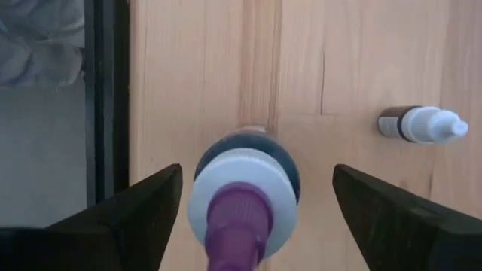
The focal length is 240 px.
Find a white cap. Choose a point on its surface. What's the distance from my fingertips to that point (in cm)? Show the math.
Where the fingertips would meet: pixel (263, 175), depth ≈ 10.9 cm
White cap: pixel (432, 125), depth ≈ 11.0 cm
Forward = object depth − fingertip depth = 11.0 − 10.9 = 0.1 cm
Right of the fingertips ≈ 7.7 cm
Down from the fingertips ≈ -2.2 cm
Straight-line distance = √(forward² + right² + down²) = √(0.1² + 7.7² + (-2.2)²) = 8.0 cm
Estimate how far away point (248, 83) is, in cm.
15.8
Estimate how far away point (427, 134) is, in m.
0.11
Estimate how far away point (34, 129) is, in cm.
92.6
